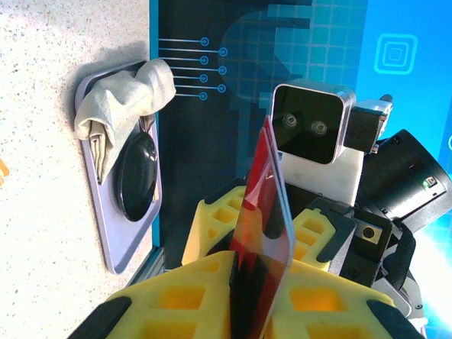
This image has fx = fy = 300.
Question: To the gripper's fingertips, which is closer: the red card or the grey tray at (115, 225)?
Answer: the red card

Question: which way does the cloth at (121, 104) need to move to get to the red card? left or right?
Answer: right

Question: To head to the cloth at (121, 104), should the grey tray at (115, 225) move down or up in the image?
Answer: up

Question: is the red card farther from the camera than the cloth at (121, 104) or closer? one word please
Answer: closer

